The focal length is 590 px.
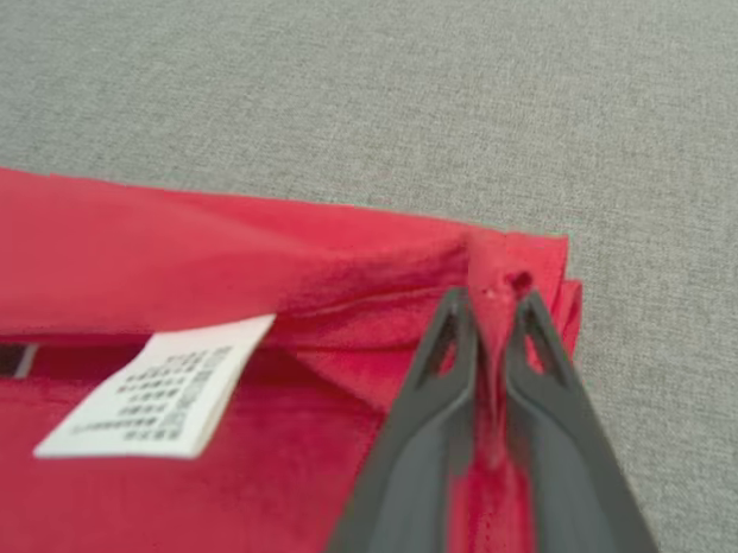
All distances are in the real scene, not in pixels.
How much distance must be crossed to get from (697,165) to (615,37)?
0.091 meters

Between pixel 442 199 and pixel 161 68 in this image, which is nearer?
pixel 442 199

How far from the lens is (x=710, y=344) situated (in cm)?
15.7

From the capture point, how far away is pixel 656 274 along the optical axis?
0.567 feet

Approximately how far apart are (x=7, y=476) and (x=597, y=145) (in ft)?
0.666

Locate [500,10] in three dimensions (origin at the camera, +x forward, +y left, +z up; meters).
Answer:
(0.274, -0.063, 0.130)

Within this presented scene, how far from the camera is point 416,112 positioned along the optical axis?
0.227 m

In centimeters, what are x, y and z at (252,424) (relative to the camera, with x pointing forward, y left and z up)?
(15.6, 2.9, -3.7)

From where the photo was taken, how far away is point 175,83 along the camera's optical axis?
24.9 cm

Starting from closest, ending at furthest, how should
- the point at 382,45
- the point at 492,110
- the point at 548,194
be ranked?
1. the point at 548,194
2. the point at 492,110
3. the point at 382,45

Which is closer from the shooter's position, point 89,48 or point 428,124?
point 428,124

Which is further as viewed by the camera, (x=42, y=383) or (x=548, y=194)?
(x=548, y=194)

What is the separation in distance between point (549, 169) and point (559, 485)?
0.157m

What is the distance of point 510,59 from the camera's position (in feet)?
0.807

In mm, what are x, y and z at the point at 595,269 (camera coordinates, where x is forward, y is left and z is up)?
(176, -71, 2)

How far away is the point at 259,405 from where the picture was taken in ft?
0.518

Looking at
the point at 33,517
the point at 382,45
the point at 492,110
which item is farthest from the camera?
the point at 382,45

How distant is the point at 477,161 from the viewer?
0.682ft

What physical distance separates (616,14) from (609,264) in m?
0.162

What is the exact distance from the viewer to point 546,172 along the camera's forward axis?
20.1cm

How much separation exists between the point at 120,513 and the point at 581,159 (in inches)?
6.90

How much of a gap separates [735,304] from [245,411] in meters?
0.144

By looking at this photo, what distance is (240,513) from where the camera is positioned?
0.145 m
